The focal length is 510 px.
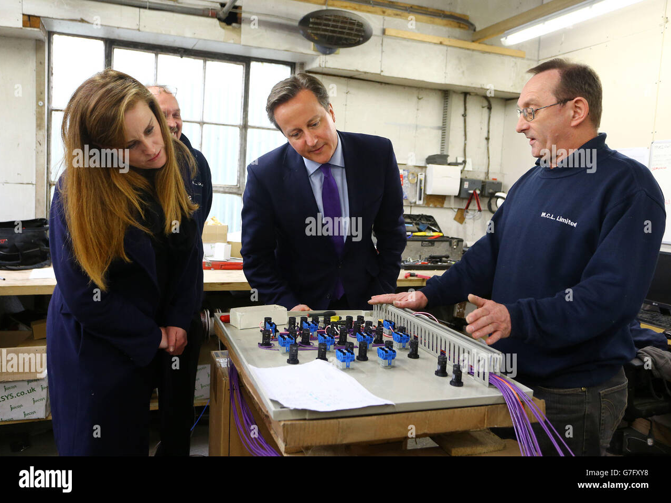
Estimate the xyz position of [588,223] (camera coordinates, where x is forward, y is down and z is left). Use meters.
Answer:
(1.28, -0.07, -0.64)

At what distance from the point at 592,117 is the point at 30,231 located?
9.86 feet

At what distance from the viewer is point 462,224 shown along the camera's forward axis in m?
5.04

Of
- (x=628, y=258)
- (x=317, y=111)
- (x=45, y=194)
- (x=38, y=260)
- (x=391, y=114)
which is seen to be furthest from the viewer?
(x=391, y=114)

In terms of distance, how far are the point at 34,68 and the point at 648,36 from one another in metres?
4.44

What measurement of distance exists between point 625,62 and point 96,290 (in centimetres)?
414

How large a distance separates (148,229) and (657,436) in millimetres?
2980

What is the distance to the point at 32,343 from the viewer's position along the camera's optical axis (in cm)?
262

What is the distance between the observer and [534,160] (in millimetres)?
4659

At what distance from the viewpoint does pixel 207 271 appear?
317 centimetres

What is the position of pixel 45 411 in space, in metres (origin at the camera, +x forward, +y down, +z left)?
(2.54, 0.81, 1.46)

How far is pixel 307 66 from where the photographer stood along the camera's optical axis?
14.2 feet

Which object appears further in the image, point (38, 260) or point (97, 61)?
point (97, 61)

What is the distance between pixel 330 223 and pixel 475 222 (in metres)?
3.45

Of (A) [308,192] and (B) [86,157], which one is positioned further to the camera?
(A) [308,192]

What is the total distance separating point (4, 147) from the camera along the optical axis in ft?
11.9

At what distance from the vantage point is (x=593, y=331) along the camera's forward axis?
122cm

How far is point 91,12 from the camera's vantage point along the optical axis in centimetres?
356

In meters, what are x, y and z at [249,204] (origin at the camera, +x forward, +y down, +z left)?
(1.92, -0.18, 0.33)

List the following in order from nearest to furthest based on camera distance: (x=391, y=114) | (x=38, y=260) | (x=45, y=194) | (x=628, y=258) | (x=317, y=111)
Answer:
(x=628, y=258), (x=317, y=111), (x=38, y=260), (x=45, y=194), (x=391, y=114)

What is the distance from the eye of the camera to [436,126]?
4.83 m

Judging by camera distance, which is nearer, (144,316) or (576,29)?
(144,316)

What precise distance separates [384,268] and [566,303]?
0.93 meters
